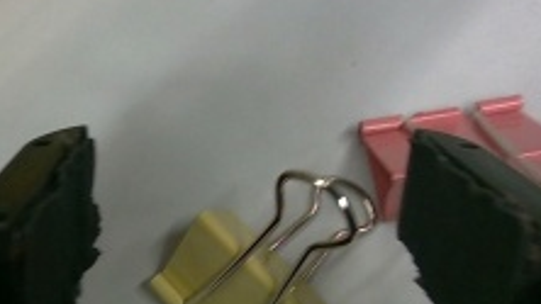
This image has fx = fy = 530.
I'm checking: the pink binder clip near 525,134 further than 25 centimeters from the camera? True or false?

False.

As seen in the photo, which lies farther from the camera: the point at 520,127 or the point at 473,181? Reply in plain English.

Comparing how far the point at 520,127 and the point at 473,181 are from the camera, the farther is the point at 520,127.

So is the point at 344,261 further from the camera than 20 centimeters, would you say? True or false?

False.

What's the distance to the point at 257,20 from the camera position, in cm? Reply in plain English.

Relative to the camera, the point at 257,20 sits at a depth of 16 centimeters.

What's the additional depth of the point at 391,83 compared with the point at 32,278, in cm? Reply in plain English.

The front-to-back separation from the point at 32,278 back to the point at 391,83 is 9 centimeters.

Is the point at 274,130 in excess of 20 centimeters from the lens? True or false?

False.

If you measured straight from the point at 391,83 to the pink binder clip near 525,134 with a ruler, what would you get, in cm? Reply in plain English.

Measured point to point, the point at 391,83 and the pink binder clip near 525,134 are 4 centimeters apart.

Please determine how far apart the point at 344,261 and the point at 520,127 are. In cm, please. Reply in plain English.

The actual distance between the point at 344,261 and the point at 520,127 is close to 5 centimeters.

